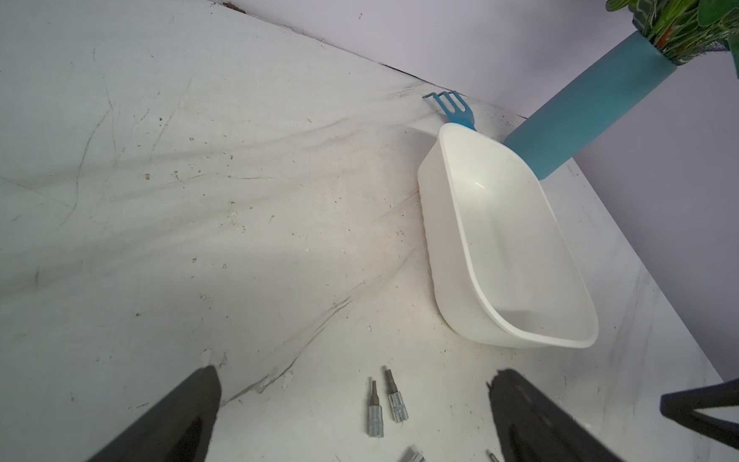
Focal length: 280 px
[request] Camera distance of pixel (445, 120)? A rough figure will do. Don't use digits.
[reply] Fifty centimetres
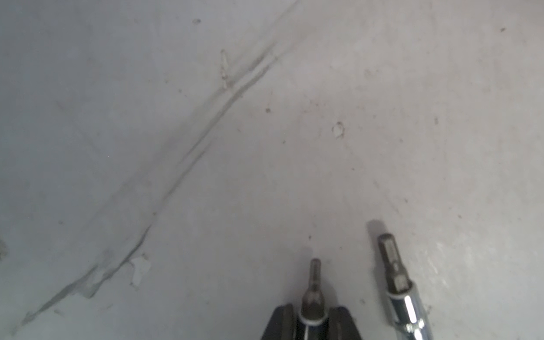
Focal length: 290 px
[request] Camera distance of pixel (203, 137)? A rough figure will do. Don't use digits.
[reply] Nine centimetres
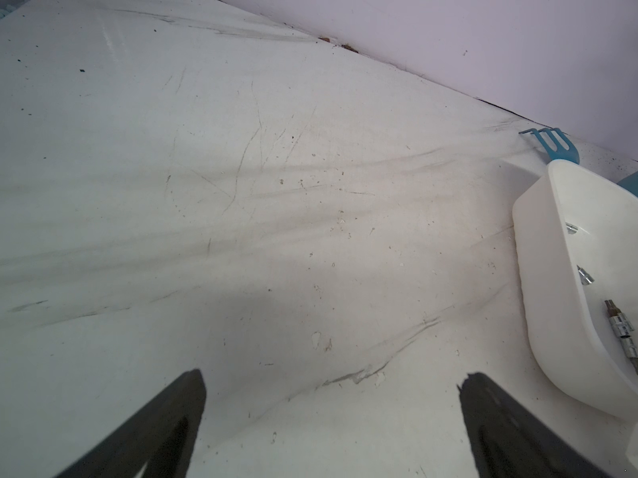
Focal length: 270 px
[request] Camera distance of pixel (360, 366)? A rough figure will do. Don't use digits.
[reply] Twenty centimetres
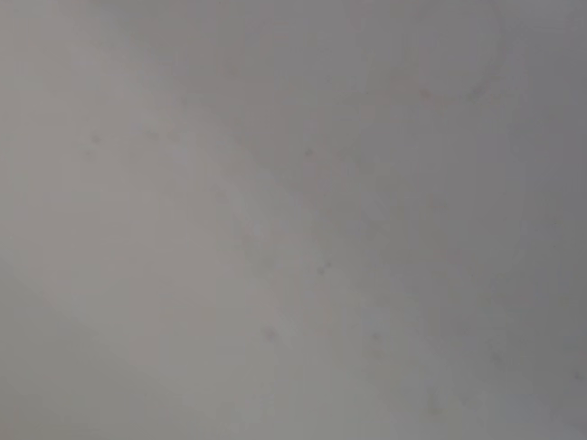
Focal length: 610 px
[request] Camera distance of pixel (162, 153)? A rough figure will do. Don't use digits.
[reply] Eight centimetres
